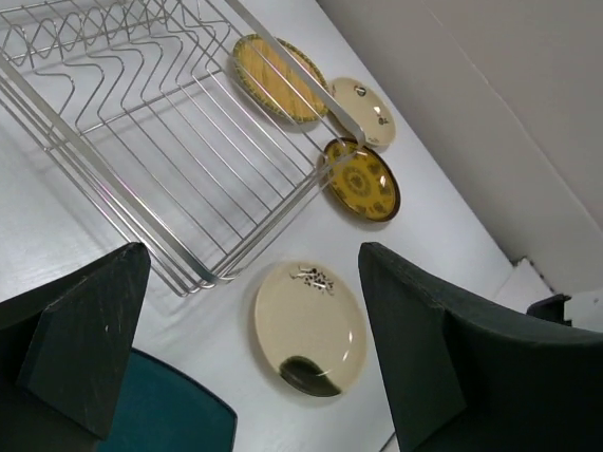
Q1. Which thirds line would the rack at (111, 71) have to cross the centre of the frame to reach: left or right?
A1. right

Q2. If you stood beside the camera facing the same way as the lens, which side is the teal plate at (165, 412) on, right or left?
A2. left

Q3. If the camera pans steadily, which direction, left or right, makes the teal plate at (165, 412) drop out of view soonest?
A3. right

